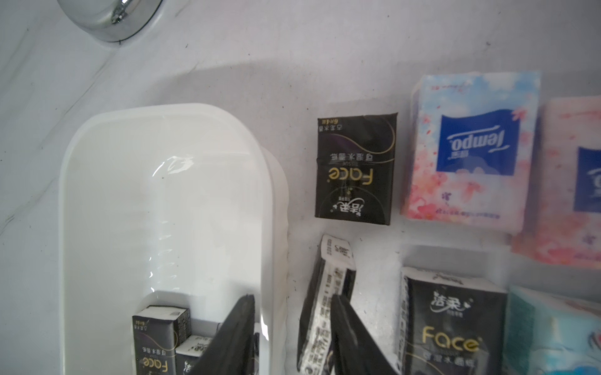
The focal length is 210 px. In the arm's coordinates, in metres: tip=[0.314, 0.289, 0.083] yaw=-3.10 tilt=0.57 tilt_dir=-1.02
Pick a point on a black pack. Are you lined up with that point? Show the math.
Black pack: pixel (327, 285)
Going straight down, the gripper lands at: (309, 282)
Offset right in the picture ≈ 0.010 m
Offset up in the picture ≈ 0.001 m
Picture right, in the arm's axes = (cos(yaw), sin(yaw)) = (cos(-3.10), sin(-3.10)) = (-0.999, -0.042)
Picture up, in the arm's axes = (-sin(yaw), cos(yaw)) = (0.042, -0.999)
Move = offset right · picture right + offset up · picture up = 0.010 · (-0.999, -0.042) + 0.001 · (0.042, -0.999) = (-0.010, -0.001) m
Target = tip + move = (0.314, 0.289) + (-0.010, -0.001) = (0.304, 0.288) m
Distance to move = √((-0.010)² + (-0.001)²) = 0.010 m
Lined up (within 0.02 m)? 0.010 < 0.02, so yes
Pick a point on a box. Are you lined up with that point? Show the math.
Box: pixel (146, 194)
Going straight down, the gripper lands at: (309, 282)
Offset right in the picture ≈ -0.168 m
Offset up in the picture ≈ 0.046 m
Picture right, in the arm's axes = (cos(yaw), sin(yaw)) = (cos(-3.10), sin(-3.10)) = (-0.999, -0.042)
Picture up, in the arm's axes = (-sin(yaw), cos(yaw)) = (0.042, -0.999)
Move = offset right · picture right + offset up · picture up = -0.168 · (-0.999, -0.042) + 0.046 · (0.042, -0.999) = (0.170, -0.039) m
Target = tip + move = (0.314, 0.289) + (0.170, -0.039) = (0.484, 0.250) m
Distance to move = √(0.170² + (-0.039)²) = 0.174 m
Lined up (within 0.02 m)? 0.174 ≥ 0.02, so no
